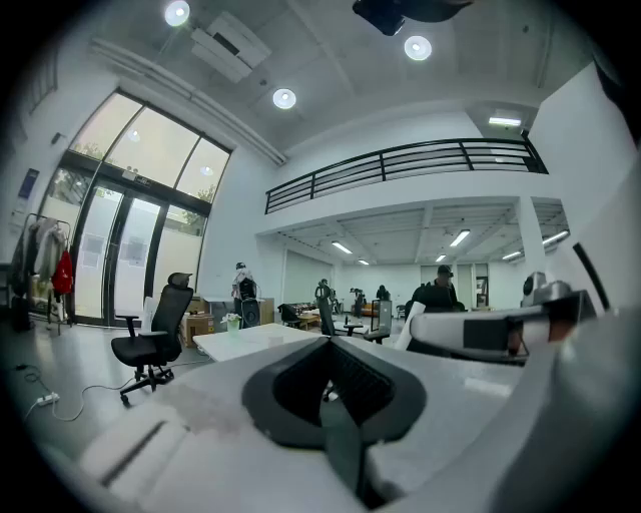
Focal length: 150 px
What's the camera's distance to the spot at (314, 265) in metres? 5.84
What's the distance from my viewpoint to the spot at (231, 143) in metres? 2.94
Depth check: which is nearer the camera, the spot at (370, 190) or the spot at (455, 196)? spot at (455, 196)
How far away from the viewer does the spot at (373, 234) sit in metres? 3.86
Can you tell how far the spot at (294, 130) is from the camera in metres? 3.50
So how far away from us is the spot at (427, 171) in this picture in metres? 2.03
